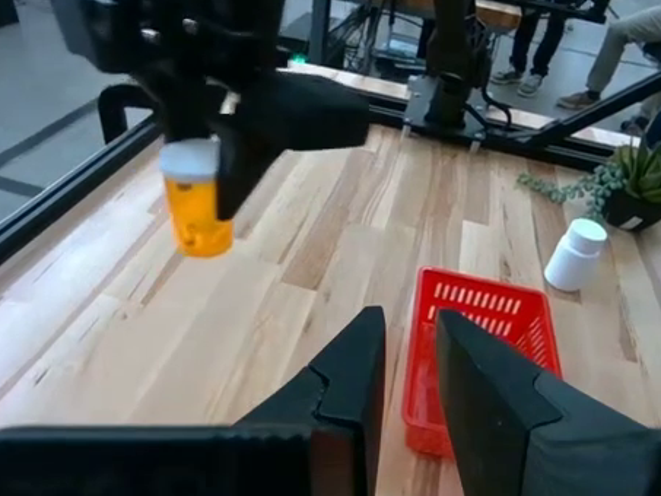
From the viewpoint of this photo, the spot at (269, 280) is 45.9 cm away.
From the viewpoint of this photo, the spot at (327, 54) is 201.1 cm away.
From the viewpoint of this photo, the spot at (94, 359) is 37.9 cm away.
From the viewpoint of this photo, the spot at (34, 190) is 188.3 cm away.
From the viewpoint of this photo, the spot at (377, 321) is 9.7 cm away.
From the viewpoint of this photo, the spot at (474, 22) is 58.9 cm away.
